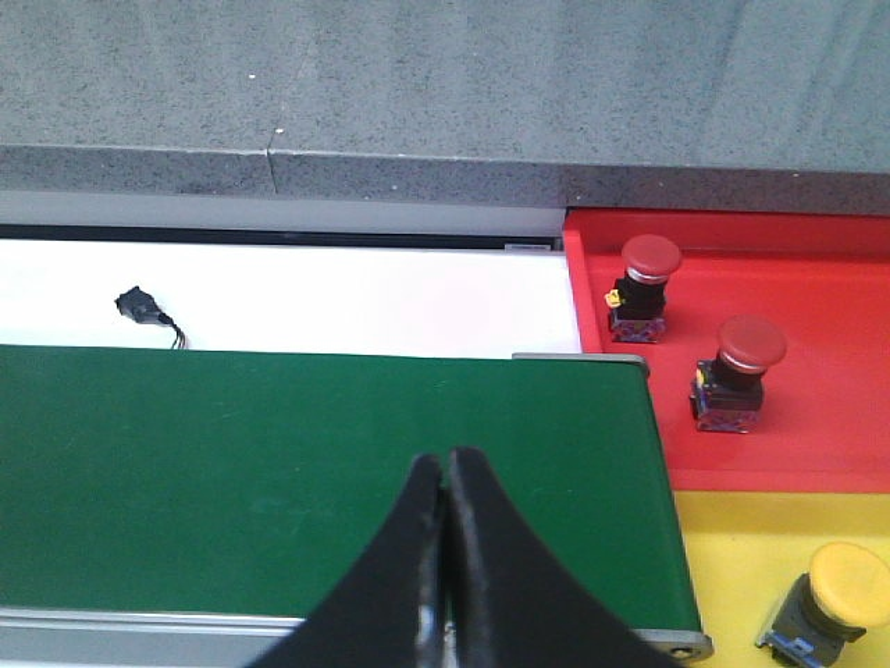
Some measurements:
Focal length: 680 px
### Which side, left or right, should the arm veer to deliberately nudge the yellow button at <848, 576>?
right

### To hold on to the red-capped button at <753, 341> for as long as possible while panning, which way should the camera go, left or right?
right

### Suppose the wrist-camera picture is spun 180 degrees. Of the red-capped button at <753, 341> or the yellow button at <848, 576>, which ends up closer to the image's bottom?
the red-capped button

